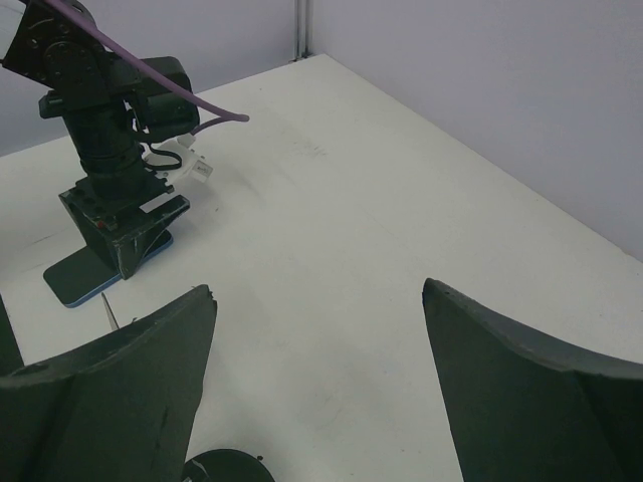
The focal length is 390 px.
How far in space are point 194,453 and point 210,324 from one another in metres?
0.288

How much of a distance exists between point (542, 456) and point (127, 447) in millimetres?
83

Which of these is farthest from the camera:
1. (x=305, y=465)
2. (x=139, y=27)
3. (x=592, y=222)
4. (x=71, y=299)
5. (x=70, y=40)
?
(x=139, y=27)

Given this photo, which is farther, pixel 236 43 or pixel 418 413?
pixel 236 43

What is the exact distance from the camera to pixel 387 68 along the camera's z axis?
0.752m

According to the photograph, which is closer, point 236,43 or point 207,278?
point 207,278

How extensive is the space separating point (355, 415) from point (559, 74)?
1.656 feet

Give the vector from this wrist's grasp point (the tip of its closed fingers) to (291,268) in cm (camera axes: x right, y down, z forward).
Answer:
(-3.8, 1.1, 35.3)

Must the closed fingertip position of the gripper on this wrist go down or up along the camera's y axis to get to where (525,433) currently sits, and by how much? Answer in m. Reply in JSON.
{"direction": "down", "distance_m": 0.019}

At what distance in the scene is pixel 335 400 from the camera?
40.2 cm

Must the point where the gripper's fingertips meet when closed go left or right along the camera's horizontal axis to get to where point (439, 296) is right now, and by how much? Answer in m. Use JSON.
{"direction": "right", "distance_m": 0.040}

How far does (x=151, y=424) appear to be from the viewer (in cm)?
9.4

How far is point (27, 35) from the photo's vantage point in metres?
0.291

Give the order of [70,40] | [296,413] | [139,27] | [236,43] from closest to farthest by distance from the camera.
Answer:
[70,40] → [296,413] → [139,27] → [236,43]

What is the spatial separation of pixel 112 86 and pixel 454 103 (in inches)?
21.04

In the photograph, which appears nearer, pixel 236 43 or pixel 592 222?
pixel 592 222

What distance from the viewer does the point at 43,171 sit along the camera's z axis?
0.589 m

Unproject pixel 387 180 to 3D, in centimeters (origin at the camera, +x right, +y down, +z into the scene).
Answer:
(10.2, -10.4, 61.8)

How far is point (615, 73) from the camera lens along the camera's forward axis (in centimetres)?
46.9

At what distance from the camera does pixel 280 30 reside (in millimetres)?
856

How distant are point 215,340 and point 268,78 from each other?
571 mm

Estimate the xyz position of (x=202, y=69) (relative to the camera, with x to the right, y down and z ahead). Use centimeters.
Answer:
(-24.9, -36.6, 80.6)

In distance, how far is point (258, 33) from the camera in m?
0.828

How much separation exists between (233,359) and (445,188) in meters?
0.408

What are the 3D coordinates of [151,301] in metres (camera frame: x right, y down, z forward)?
(-0.203, 0.066, 0.461)

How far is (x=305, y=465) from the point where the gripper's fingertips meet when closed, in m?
0.285

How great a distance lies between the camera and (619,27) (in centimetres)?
44.7
